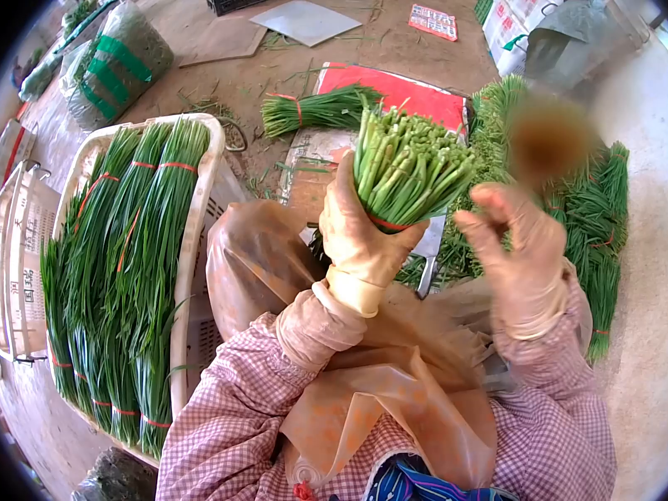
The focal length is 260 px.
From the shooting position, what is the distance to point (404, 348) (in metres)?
0.30

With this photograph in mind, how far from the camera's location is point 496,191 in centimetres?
14.8

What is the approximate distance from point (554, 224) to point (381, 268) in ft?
0.54

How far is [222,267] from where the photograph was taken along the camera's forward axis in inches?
11.40

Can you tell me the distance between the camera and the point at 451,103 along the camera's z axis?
2.589ft

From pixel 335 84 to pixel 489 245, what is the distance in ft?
2.84

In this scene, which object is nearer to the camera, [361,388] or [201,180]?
[361,388]

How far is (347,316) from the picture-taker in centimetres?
24.9

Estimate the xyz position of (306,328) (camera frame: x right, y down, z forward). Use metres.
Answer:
(-0.028, 0.076, 0.242)

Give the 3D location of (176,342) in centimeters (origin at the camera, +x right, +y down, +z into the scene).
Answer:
(-24.0, 13.6, 31.6)

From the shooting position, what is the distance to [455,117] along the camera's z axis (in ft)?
2.54

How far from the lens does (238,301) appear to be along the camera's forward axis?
11.50 inches

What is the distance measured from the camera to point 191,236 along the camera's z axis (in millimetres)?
342

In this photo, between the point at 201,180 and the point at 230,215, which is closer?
the point at 230,215

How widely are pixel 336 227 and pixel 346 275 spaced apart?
0.161 feet

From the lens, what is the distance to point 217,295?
0.31 meters

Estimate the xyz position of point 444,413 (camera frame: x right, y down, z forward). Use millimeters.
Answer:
(96, 146, 179)

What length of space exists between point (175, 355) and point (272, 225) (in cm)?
25.6

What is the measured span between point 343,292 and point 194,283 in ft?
0.97

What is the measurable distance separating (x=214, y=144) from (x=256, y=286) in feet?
0.83
